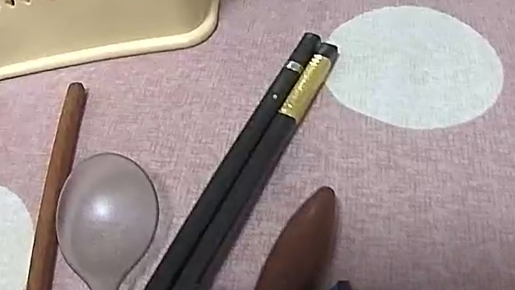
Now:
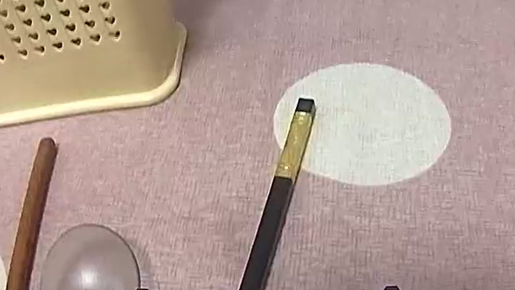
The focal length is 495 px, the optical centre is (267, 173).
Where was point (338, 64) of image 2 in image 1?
[383, 7]
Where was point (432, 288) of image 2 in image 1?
[495, 235]
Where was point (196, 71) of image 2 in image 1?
[234, 13]
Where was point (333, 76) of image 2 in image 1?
[379, 18]
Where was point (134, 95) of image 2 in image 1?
[169, 37]
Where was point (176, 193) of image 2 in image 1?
[218, 136]
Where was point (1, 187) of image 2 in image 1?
[26, 135]
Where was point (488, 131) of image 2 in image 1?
out of view
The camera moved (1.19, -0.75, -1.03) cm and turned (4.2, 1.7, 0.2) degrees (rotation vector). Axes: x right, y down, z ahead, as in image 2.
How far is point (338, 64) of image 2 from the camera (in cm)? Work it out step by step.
Match in image 1: (383, 7)
Lens distortion: too large to triangulate
Depth: about 21.7 cm
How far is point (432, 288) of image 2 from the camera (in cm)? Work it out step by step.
Match in image 1: (495, 235)
Lens distortion: too large to triangulate
Depth: about 14.5 cm
